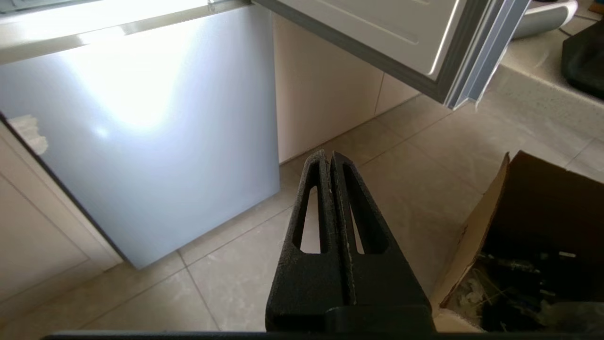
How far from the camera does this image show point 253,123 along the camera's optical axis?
0.98 meters

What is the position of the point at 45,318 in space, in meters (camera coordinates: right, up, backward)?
(-0.828, -0.481, -0.975)

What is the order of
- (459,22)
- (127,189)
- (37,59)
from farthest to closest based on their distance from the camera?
(127,189) > (37,59) > (459,22)

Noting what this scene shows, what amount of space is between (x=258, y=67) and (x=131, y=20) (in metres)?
0.33

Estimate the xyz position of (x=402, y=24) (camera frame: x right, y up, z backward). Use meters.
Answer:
(0.151, 0.217, -0.455)

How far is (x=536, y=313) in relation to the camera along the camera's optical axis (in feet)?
3.38

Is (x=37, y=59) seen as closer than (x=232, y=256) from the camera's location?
Yes

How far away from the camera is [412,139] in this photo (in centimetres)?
159.1

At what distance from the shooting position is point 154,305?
3.307 feet

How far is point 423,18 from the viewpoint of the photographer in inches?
16.91

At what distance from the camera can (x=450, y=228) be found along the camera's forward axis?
48.76 inches

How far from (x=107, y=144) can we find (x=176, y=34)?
310mm

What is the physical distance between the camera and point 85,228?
36.52 inches

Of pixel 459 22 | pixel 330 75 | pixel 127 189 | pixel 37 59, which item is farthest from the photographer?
pixel 330 75

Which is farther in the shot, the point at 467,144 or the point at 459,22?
the point at 467,144

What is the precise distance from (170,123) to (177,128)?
0.03 metres

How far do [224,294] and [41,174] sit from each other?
632 mm

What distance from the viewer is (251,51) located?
830 millimetres

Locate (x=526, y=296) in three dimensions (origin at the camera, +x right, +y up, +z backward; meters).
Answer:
(0.802, -0.455, -1.069)

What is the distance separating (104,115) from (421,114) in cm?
154.9

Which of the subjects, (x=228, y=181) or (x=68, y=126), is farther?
(x=228, y=181)

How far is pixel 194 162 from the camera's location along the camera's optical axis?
923 millimetres

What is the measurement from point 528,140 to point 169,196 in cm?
178.6
